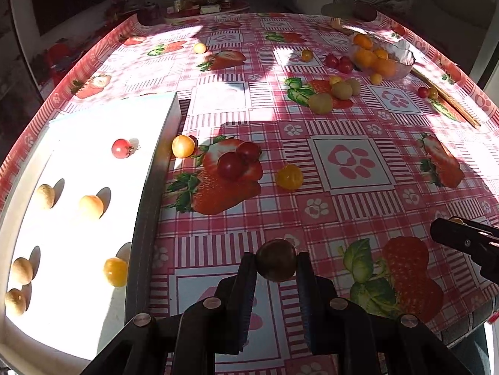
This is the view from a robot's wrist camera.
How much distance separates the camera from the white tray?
Judging by eye, the white tray is 0.150 m from the camera.

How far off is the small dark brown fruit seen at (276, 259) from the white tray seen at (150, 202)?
Measured point to point, the white tray and the small dark brown fruit are 0.103 m apart.

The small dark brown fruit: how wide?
Measured across, the small dark brown fruit comes to 0.019 m.

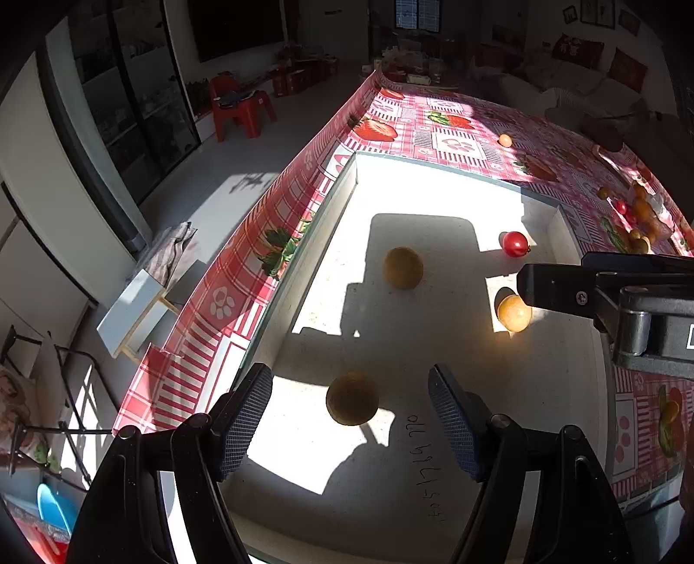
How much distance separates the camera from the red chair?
Judging by eye, the red chair is 1.388 m from the camera.

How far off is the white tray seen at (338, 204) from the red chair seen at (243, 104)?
Measured point to point, the red chair and the white tray are 1.861 m apart.

